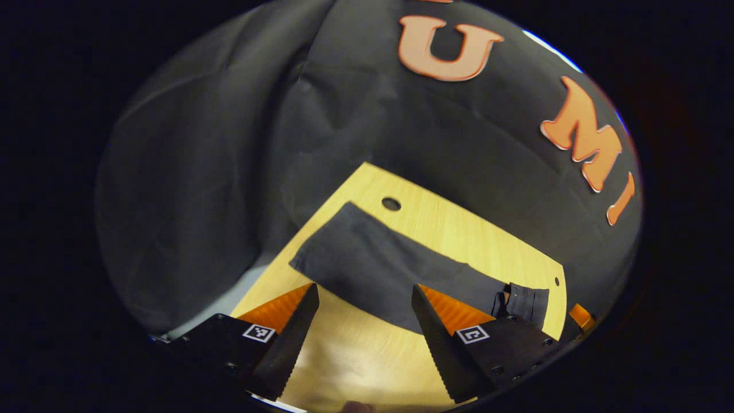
Say the depth of the spot at pixel (450, 233). A rough figure will do. Spell it out.
=> forty-seven centimetres
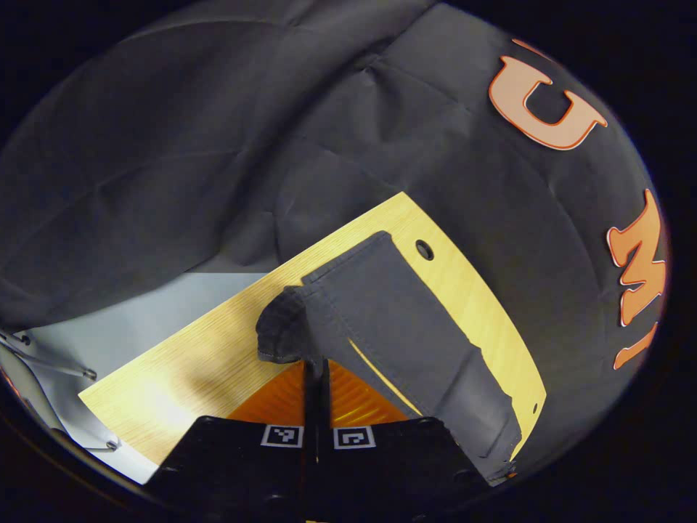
Say the depth of the jeans located at (392, 319). A rough figure will do. Spell it out.
=> thirty-five centimetres
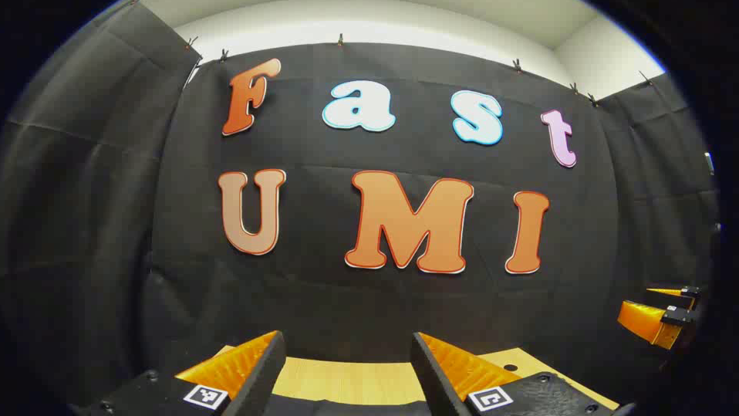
Say the depth of the spot at pixel (446, 112). A rough figure will do. Spell it out.
=> eighty-four centimetres
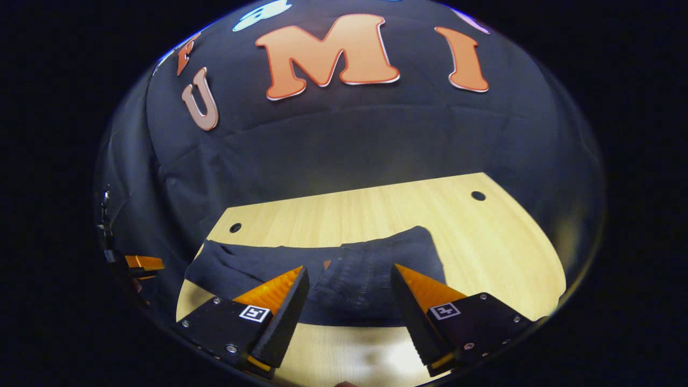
Say the depth of the jeans located at (370, 269). A rough figure will do. Spell it out.
=> twenty-nine centimetres
